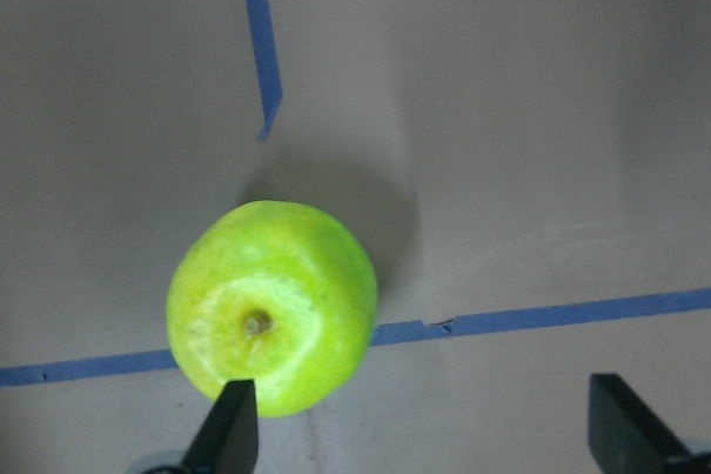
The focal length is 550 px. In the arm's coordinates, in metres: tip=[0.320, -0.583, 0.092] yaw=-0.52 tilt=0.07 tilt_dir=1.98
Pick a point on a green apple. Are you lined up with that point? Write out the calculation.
Green apple: at (273, 294)
Where the gripper would land: (416, 300)
Gap right in the image ≈ -0.052 m
Gap up in the image ≈ 0.019 m
Image right, in the arm's axes = (cos(yaw), sin(yaw)) = (cos(-0.52), sin(-0.52)) = (0.868, -0.497)
Image up, in the arm's axes = (-sin(yaw), cos(yaw)) = (0.497, 0.868)
Move = gap right × image right + gap up × image up = -0.052 × (0.868, -0.497) + 0.019 × (0.497, 0.868) = (-0.036, 0.042) m
Target = tip + move = (0.320, -0.583) + (-0.036, 0.042) = (0.284, -0.541) m
Distance to move = √((-0.036)² + 0.042²) = 0.055 m
Lined up (within 0.02 m)? 0.055 ≥ 0.02, so no
